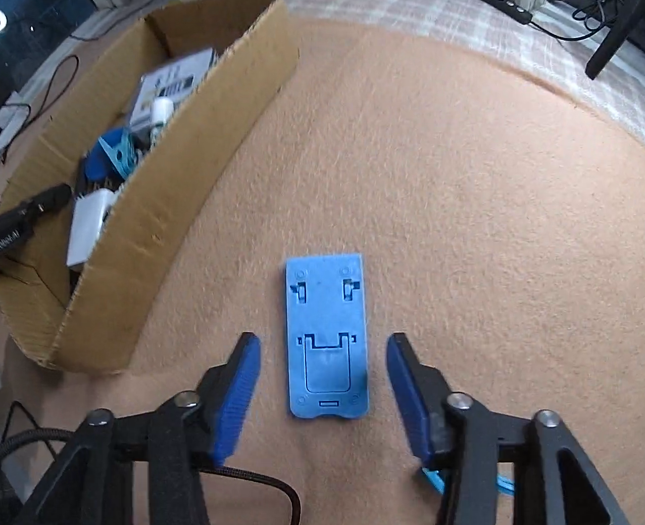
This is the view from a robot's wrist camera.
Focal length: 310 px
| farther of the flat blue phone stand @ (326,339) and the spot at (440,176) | the spot at (440,176) |
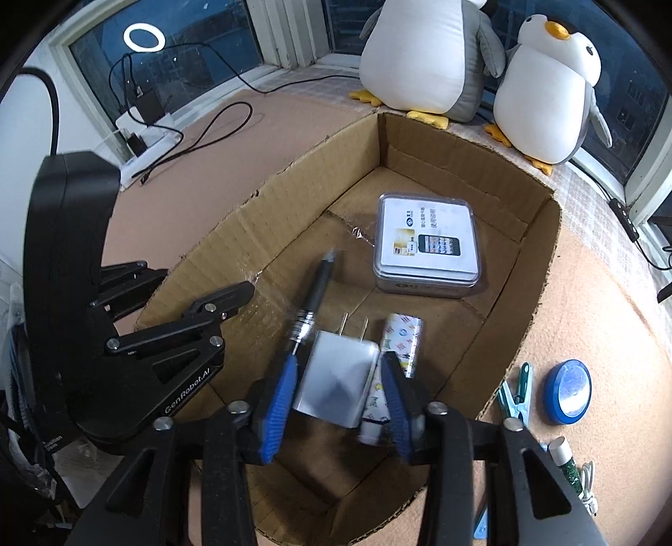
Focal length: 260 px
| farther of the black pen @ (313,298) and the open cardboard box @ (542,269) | the black pen |
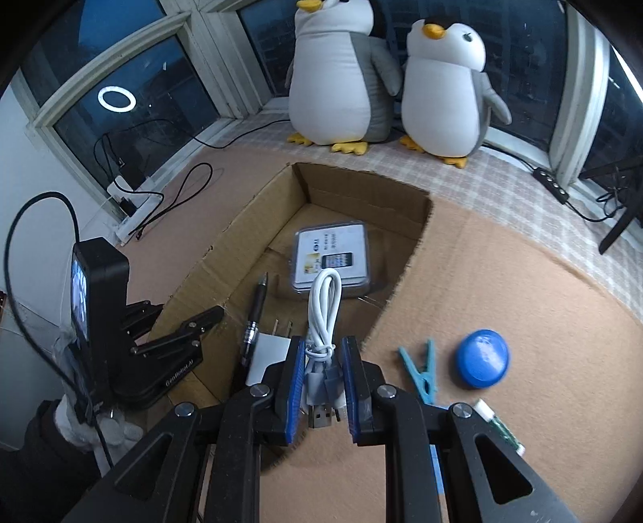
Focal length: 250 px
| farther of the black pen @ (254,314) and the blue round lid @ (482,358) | the black pen |
